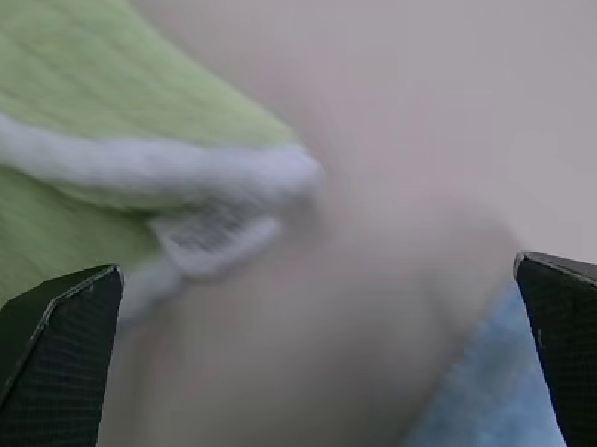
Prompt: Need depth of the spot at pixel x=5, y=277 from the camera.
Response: 11 cm

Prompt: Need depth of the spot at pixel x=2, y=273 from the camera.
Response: 11 cm

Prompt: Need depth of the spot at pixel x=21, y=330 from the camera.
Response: 7 cm

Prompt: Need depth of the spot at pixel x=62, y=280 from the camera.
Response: 9 cm

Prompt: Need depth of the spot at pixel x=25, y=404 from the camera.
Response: 6 cm

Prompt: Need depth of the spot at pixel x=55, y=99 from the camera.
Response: 12 cm

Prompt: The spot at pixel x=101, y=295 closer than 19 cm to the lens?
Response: yes

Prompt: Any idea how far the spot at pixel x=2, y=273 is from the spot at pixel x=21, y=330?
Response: 5 cm

